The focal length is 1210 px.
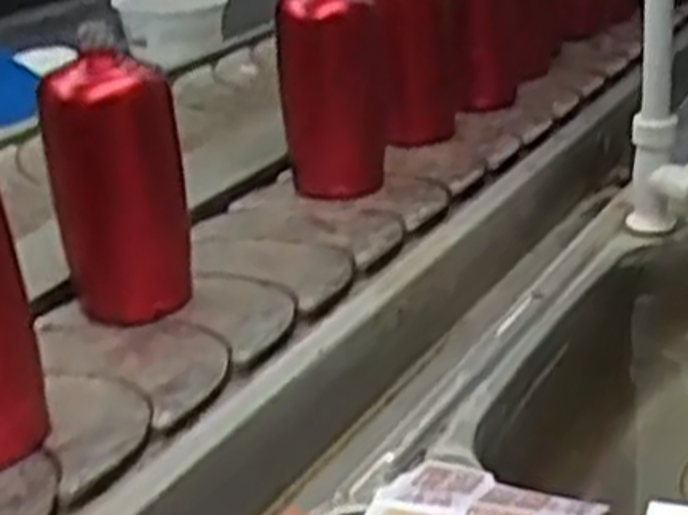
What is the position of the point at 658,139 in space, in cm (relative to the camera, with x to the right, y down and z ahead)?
(24.5, -9.3, 93.6)

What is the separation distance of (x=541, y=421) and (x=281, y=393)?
242mm

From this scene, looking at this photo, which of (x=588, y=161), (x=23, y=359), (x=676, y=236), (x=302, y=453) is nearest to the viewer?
(x=23, y=359)

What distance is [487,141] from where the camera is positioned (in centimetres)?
116.1

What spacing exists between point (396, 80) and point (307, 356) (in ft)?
1.619

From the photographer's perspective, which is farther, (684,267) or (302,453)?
(684,267)

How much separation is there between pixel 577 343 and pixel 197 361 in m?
0.282

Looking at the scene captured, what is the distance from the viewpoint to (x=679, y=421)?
909mm

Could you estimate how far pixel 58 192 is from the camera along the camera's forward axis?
0.831 meters

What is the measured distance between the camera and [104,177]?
828 millimetres

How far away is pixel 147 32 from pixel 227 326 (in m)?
0.943

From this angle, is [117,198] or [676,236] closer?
[117,198]

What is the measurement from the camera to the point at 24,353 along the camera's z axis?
68.7cm

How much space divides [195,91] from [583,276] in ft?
2.130

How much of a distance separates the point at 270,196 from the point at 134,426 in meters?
0.399

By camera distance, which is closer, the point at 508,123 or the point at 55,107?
the point at 55,107

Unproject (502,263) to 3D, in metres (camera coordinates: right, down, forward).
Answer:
(0.130, 0.005, 0.996)

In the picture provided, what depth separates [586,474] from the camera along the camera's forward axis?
92.2 cm

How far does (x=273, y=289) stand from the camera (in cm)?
86.9

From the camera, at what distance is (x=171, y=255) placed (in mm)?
853

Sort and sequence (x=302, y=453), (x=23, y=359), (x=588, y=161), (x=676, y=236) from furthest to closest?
(x=588, y=161) → (x=676, y=236) → (x=302, y=453) → (x=23, y=359)

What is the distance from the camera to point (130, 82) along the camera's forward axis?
2.674 ft

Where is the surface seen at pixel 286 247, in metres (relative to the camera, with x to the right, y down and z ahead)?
(-0.043, -0.007, 0.937)
